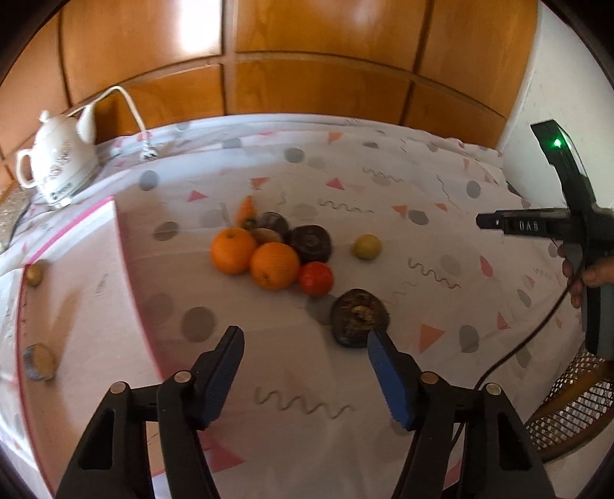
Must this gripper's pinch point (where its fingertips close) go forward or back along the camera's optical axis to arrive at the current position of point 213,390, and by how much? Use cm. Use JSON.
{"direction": "back", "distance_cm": 5.8}

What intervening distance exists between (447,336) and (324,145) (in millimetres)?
322

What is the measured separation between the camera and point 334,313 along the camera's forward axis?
176 mm

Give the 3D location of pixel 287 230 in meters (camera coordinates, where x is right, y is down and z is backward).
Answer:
(-0.017, -0.035, -0.219)

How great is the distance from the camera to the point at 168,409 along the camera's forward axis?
5.5 cm

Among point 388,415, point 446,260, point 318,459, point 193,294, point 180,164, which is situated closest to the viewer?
point 318,459

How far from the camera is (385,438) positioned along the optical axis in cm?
13.0

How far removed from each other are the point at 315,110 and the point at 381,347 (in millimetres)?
477

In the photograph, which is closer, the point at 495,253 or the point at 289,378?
the point at 289,378

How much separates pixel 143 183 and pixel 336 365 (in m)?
0.334

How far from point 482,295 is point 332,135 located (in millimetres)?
318

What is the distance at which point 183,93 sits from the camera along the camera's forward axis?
31.8 cm

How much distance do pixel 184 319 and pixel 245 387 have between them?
0.246 ft

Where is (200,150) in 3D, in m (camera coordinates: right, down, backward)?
(-0.155, -0.175, -0.296)

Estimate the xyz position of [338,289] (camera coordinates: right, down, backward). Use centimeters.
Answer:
(3.0, 2.0, -20.7)

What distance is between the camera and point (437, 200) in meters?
0.319

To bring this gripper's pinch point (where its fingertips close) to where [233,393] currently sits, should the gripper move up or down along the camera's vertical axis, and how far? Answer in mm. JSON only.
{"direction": "down", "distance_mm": 53}

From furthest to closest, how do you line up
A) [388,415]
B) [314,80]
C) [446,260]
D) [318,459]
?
[314,80] > [446,260] > [388,415] > [318,459]

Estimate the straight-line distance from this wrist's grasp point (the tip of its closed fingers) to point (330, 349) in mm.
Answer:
53

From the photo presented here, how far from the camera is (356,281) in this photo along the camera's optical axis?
0.703 ft

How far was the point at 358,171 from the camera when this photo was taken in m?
0.337

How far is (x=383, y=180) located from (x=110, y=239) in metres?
0.385

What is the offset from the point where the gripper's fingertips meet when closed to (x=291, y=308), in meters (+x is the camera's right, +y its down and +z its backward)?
(-0.011, -0.001, -0.059)

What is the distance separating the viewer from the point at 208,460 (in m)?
0.110

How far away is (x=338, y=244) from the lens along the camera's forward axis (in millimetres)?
241

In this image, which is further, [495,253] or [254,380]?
[495,253]
